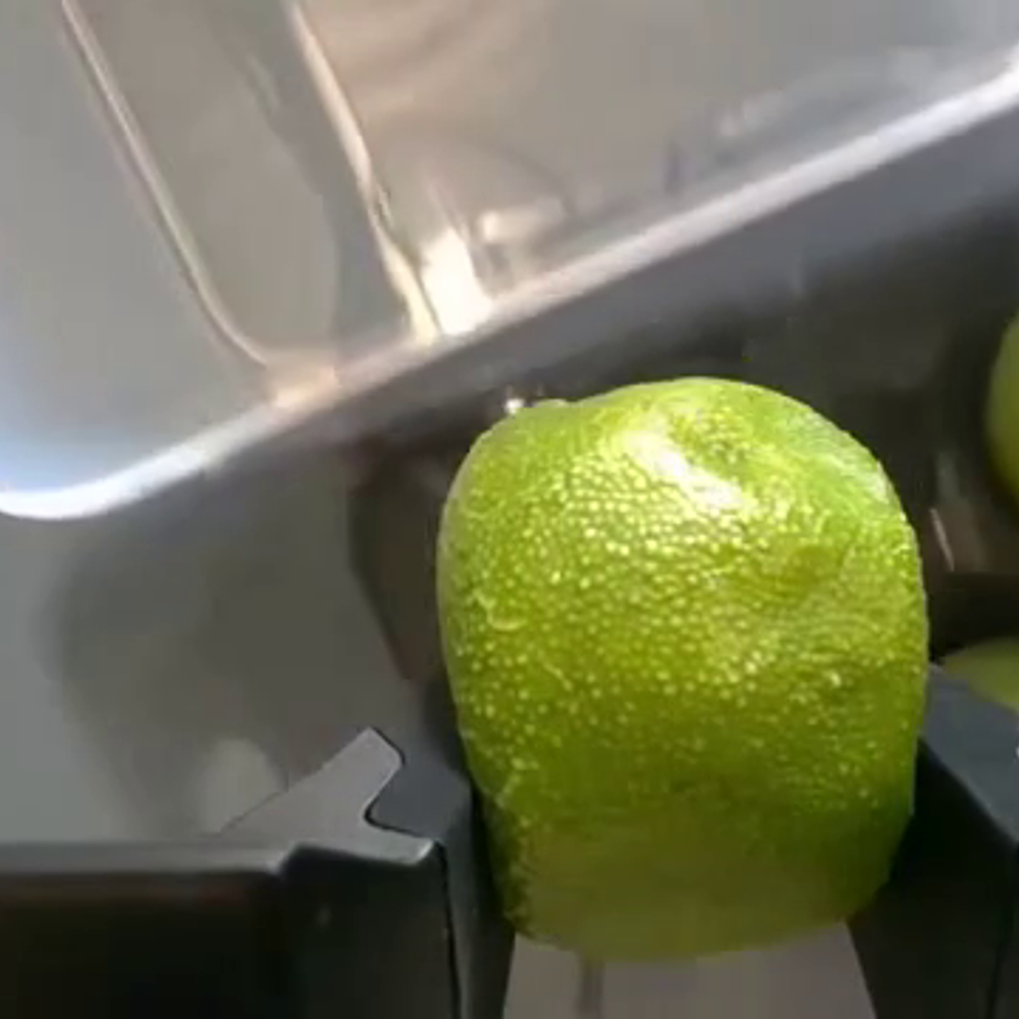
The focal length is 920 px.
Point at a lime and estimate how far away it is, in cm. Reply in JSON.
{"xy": [686, 658], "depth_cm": 6.9}
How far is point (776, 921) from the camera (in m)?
0.08
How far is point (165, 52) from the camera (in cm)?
17.3
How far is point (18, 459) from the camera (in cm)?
19.0
